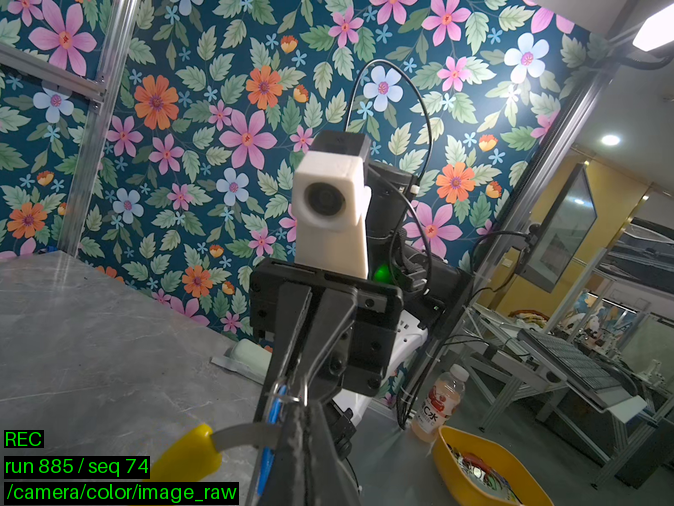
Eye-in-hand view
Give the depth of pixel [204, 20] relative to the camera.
Maybe 631 millimeters.
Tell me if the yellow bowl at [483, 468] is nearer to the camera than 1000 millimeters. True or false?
true
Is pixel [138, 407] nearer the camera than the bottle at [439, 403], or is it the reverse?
It looks like pixel [138, 407] is nearer.
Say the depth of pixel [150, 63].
Somewhere near 649 millimeters.
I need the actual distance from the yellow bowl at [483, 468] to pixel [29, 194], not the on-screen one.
Around 1244 millimeters, point to point.
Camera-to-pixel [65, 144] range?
The depth is 617 millimeters.
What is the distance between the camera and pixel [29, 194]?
It's about 577 millimeters away.
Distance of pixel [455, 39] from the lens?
Approximately 638 millimeters.
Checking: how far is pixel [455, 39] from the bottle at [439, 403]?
It's about 773 millimeters.
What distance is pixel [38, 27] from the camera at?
Pixel [38, 27] sits about 480 millimeters away.
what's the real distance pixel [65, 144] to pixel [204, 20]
~432 millimeters
